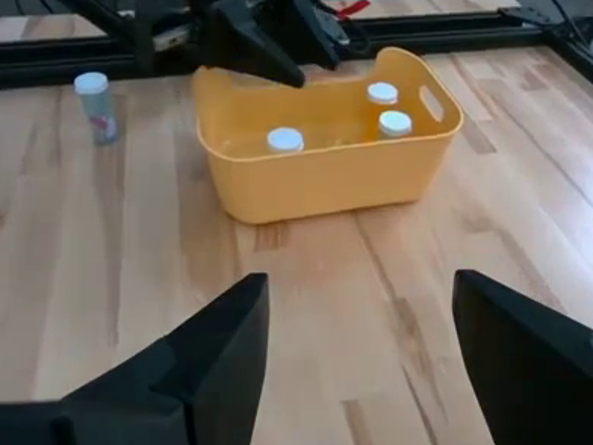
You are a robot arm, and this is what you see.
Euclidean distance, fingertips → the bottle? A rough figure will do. 0.40 meters
